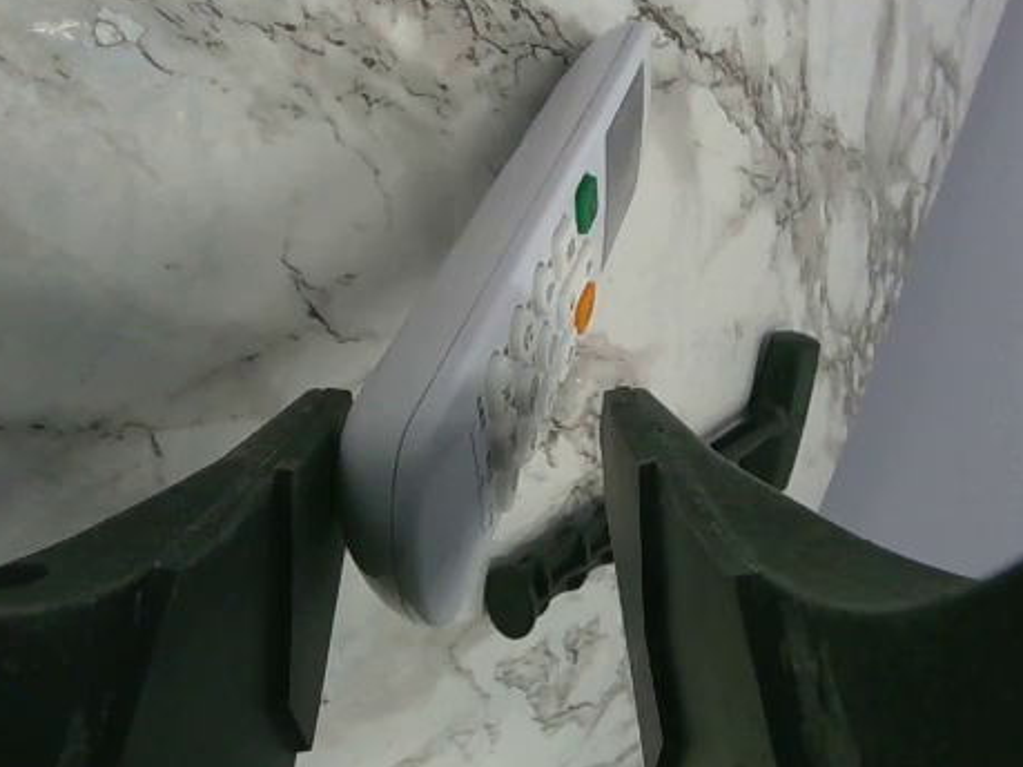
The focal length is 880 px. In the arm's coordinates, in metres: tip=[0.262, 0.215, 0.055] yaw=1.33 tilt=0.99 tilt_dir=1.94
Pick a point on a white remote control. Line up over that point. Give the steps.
White remote control: pixel (446, 424)
Spot straight below the gripper: (478, 410)
Offset right in the picture: about -0.021 m
Offset up in the picture: about 0.010 m
Picture right, in the arm's axes = (cos(yaw), sin(yaw)) = (cos(1.33), sin(1.33)) = (0.238, 0.971)
Picture up, in the arm's axes = (-sin(yaw), cos(yaw)) = (-0.971, 0.238)
Move = offset right * picture right + offset up * picture up = -0.021 * (0.238, 0.971) + 0.010 * (-0.971, 0.238) = (-0.015, -0.018) m
Goal = tip + move = (0.262, 0.215) + (-0.015, -0.018) = (0.247, 0.197) m
Length of the move = sqrt((-0.015)^2 + (-0.018)^2) = 0.023 m
Lined up already (within 0.02 m)? 0.023 >= 0.02, so no
